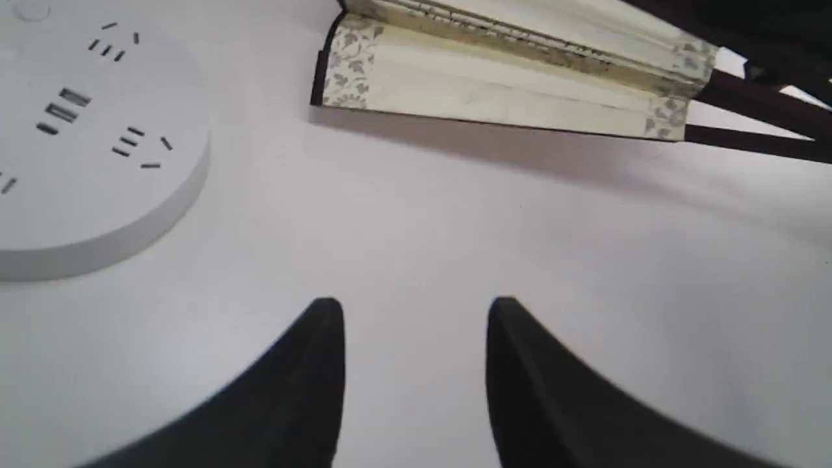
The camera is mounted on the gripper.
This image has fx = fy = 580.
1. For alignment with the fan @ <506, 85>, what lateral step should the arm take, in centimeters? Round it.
right by 5 centimetres
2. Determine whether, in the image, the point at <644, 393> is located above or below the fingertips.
below
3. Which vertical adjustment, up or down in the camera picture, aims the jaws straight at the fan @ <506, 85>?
up
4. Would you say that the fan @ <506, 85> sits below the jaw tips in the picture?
no
